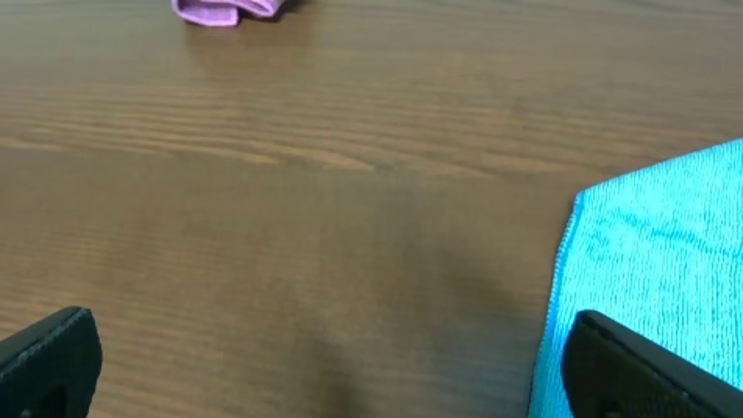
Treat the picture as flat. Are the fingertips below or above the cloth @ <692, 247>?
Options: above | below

below

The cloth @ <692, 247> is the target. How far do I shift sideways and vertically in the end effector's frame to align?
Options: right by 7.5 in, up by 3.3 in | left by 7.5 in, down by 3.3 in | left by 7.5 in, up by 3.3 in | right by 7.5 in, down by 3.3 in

right by 7.5 in, down by 3.3 in

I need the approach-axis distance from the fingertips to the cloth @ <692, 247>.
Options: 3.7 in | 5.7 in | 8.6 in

5.7 in

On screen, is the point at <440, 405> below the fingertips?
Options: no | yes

yes

